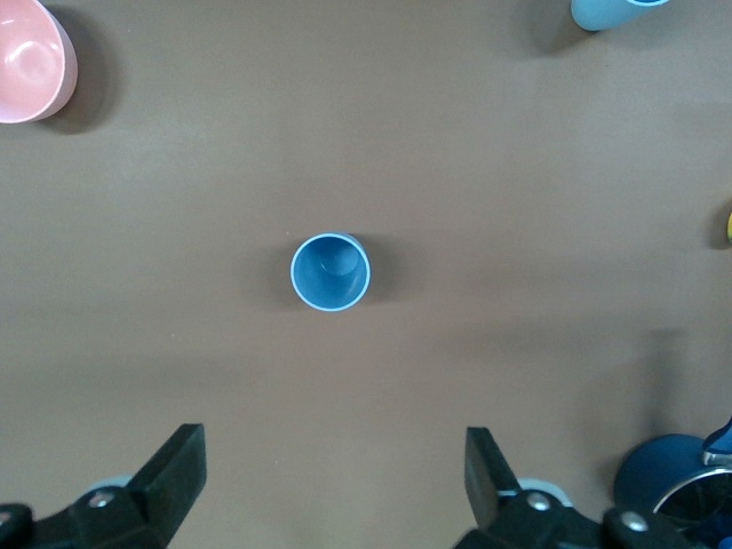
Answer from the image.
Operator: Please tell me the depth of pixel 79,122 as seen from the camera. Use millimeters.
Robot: about 512 mm
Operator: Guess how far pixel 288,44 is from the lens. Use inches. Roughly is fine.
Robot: about 19 in
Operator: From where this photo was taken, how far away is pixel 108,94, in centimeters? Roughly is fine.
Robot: about 50 cm
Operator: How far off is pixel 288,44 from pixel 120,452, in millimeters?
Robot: about 574 mm
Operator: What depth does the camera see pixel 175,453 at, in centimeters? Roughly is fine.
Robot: about 13 cm
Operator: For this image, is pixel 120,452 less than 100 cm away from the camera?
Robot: yes
